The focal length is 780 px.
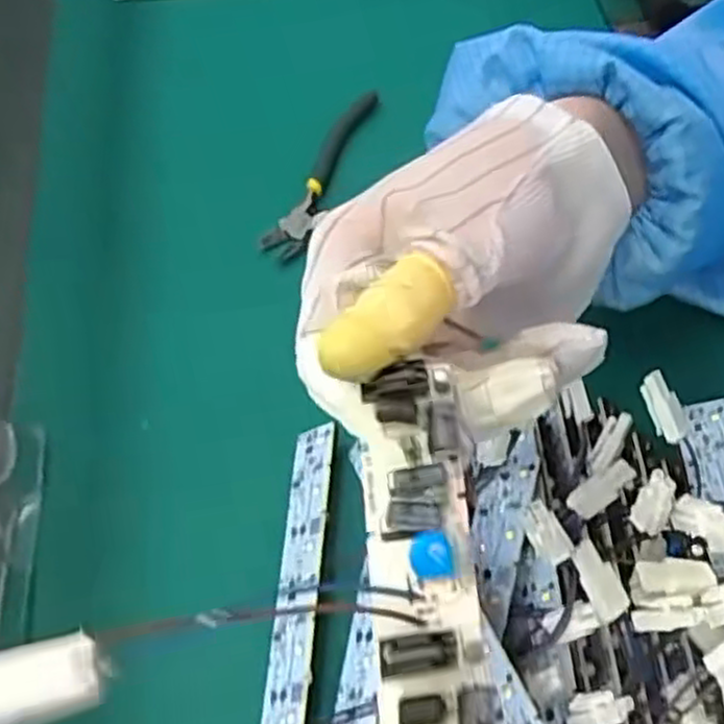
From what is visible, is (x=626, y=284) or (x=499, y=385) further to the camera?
(x=626, y=284)

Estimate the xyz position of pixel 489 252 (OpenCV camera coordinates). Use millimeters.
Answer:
(35, -29, 207)

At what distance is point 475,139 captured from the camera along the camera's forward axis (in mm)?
232

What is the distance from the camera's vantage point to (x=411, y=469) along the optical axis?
187 mm

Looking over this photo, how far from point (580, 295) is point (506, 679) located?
130 millimetres

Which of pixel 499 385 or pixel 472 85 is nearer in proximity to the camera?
pixel 499 385

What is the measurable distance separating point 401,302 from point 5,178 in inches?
17.73

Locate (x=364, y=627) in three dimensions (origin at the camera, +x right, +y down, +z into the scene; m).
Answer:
(0.004, 0.106, 0.323)

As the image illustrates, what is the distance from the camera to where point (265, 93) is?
598mm

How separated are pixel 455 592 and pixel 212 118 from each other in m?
0.499

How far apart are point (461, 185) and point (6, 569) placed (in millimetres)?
265

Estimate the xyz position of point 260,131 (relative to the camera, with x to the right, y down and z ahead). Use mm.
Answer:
(-72, -174, 611)

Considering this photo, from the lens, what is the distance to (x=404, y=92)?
60.9 cm

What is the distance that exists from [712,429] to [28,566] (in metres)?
0.300

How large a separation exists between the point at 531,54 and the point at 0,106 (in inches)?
29.96

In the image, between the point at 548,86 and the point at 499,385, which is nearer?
the point at 499,385

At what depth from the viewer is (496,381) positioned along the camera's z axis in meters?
0.204

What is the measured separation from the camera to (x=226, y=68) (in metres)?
0.592

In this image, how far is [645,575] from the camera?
0.243 m

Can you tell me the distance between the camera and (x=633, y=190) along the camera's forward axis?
0.284 m

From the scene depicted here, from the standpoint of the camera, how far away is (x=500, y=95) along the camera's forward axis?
291mm
